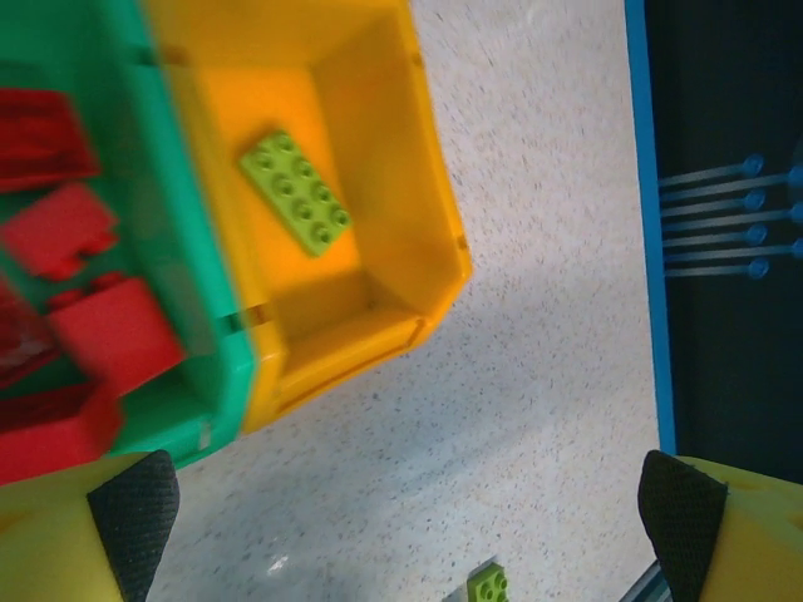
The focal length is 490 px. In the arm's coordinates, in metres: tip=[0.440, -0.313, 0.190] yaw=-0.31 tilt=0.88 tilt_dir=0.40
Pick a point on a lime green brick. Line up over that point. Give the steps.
Lime green brick: pixel (489, 583)
Where the gripper would land: (177, 397)
Offset right in the image ≈ 0.227 m
Offset up in the image ≈ -0.159 m
Image right, in the arm's axes = (cos(yaw), sin(yaw)) = (cos(-0.31), sin(-0.31)) = (0.952, -0.305)
Image up, in the arm's axes = (-sin(yaw), cos(yaw)) = (0.305, 0.952)
Move = offset right × image right + offset up × image up = 0.227 × (0.952, -0.305) + (-0.159) × (0.305, 0.952) = (0.168, -0.221) m
Goal = tip + move = (0.440, -0.313) + (0.168, -0.221) = (0.608, -0.534) m
Distance to move = √(0.168² + (-0.221)²) = 0.278 m
Lined up before the move (within 0.02 m)? 0.278 ≥ 0.02, so no
